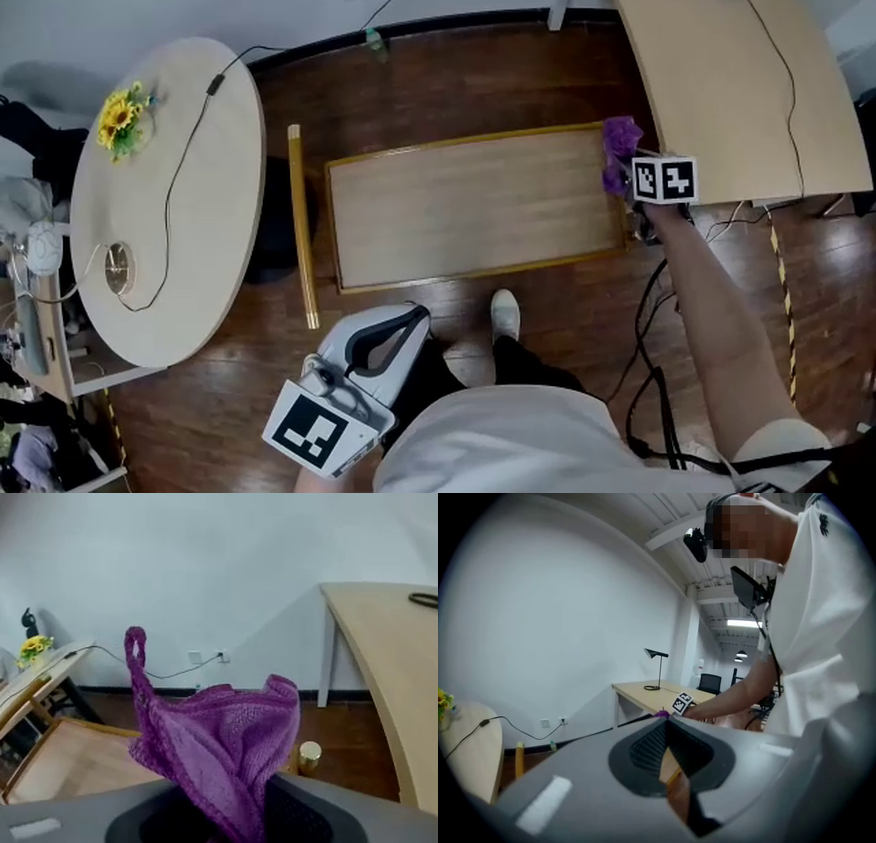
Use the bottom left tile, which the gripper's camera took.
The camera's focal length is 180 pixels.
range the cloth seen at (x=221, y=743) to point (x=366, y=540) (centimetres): 92.6
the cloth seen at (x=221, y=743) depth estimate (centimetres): 9.0
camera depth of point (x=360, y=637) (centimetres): 26.9
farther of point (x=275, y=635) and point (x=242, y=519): point (x=275, y=635)
